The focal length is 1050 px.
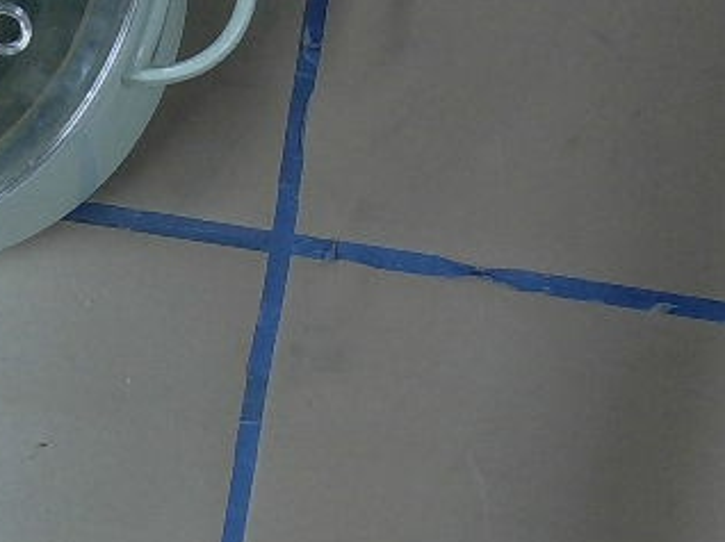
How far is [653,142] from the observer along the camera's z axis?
491mm

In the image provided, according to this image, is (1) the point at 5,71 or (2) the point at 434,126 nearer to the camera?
(1) the point at 5,71

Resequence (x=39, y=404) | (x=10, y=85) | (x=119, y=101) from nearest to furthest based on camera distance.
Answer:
(x=119, y=101), (x=10, y=85), (x=39, y=404)

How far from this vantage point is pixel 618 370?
494 mm

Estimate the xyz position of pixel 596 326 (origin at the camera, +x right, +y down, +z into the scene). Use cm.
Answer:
(10.6, 2.6, 49.2)

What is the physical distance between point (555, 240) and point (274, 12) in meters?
0.16

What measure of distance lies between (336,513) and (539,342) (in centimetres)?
12.2

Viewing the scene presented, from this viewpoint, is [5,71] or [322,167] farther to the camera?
[322,167]

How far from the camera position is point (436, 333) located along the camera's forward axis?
48.6 centimetres

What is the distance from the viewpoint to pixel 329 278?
0.48 m

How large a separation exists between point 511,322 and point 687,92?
0.13m

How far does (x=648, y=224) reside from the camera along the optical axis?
0.49 meters

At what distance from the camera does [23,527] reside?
1.548 feet

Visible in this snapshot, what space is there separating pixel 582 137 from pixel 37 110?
25.1cm

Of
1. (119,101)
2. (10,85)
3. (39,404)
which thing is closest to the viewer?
(119,101)

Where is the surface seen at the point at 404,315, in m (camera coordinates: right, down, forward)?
(0.019, 0.020, 0.484)

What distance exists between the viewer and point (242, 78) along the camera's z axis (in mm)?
473

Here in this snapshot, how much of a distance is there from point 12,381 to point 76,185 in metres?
0.12

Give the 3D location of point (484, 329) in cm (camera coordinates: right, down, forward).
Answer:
(5.5, 2.7, 48.8)

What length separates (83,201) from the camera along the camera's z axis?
42.9 centimetres

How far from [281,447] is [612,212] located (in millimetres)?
185

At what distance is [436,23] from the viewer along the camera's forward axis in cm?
48.0

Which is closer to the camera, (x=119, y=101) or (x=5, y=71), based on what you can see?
(x=119, y=101)
